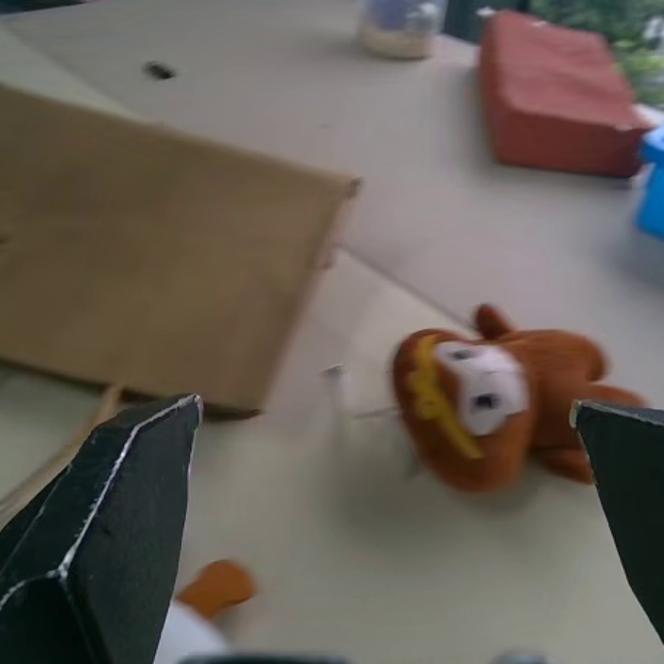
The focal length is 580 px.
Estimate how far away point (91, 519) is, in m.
0.062
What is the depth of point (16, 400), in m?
0.254
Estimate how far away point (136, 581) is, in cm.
7.0
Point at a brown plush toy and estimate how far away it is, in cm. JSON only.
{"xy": [486, 401], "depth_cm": 21.8}
